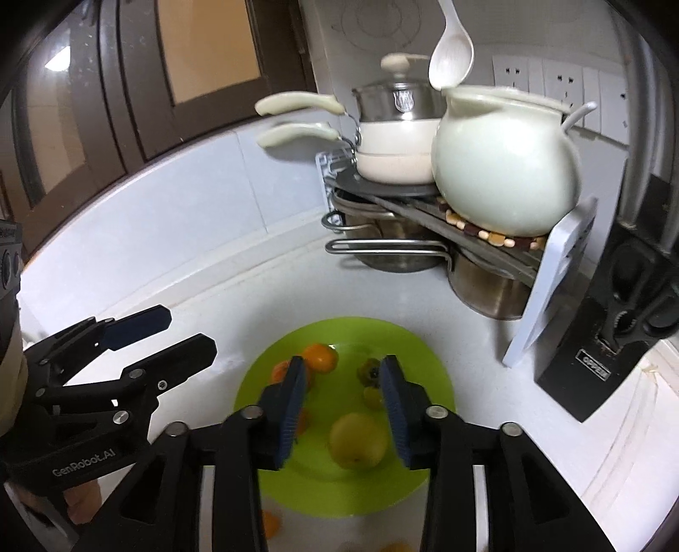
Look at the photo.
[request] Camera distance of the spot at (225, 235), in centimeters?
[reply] 43.6 centimeters
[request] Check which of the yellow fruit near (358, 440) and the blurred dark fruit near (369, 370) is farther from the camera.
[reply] the blurred dark fruit
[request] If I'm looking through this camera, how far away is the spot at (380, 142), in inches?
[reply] 11.6 inches
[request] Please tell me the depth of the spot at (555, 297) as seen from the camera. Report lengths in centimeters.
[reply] 26.4 centimeters
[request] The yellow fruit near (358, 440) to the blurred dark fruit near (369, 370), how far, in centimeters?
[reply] 8.1 centimeters
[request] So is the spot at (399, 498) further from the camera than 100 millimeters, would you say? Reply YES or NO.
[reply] YES
